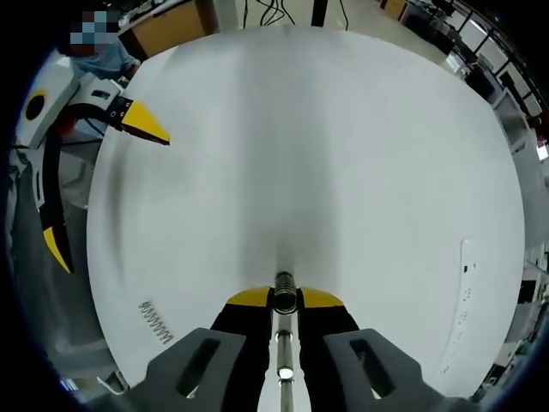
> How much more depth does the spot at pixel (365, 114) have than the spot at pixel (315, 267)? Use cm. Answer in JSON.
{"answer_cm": 2.8}
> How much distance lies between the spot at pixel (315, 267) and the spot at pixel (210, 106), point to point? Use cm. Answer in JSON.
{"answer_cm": 21.4}
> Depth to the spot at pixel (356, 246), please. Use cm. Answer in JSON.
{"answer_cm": 15.8}
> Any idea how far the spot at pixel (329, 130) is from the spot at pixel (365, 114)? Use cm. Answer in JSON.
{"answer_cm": 5.9}
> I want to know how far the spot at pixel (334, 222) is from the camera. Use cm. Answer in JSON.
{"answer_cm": 16.2}
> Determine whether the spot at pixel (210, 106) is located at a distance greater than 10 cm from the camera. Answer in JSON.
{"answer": true}
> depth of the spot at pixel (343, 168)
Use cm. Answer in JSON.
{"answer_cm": 17.0}
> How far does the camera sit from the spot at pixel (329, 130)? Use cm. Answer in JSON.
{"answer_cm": 17.8}
